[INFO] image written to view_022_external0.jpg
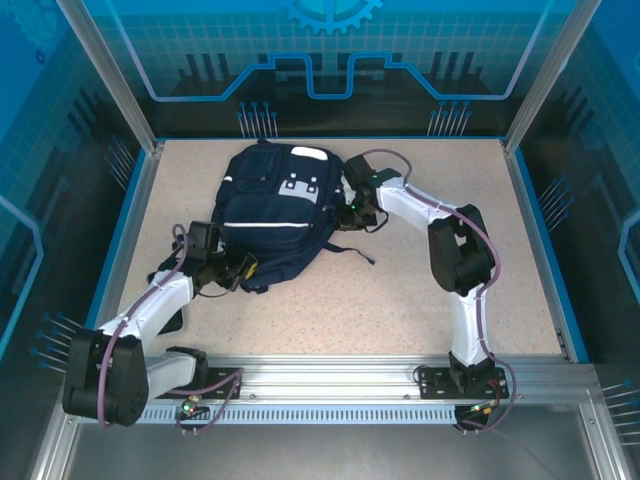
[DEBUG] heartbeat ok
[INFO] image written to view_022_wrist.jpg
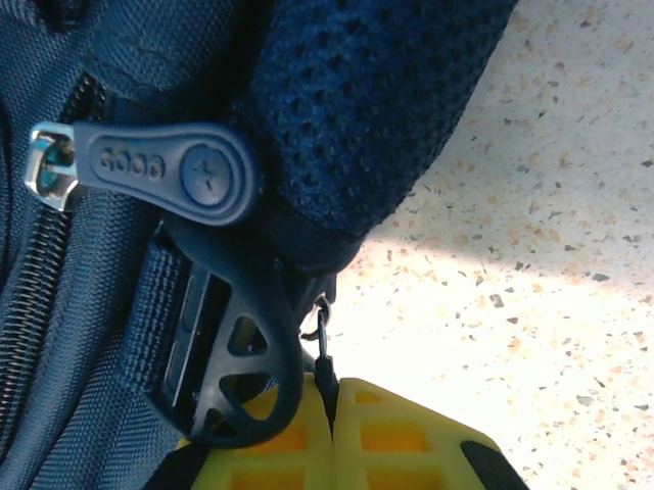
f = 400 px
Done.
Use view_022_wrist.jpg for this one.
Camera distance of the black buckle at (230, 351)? approx. 5.9 cm
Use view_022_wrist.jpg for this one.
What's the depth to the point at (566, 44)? approx. 10.2 cm
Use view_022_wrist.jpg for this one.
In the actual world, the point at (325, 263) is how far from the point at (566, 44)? approx. 9.2 cm
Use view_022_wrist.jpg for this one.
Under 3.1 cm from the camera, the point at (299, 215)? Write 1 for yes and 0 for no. 0
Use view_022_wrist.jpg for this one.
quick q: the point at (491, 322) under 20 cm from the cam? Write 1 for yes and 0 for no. 1
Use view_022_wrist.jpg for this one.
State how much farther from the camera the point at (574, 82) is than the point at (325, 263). approx. 4.1 cm
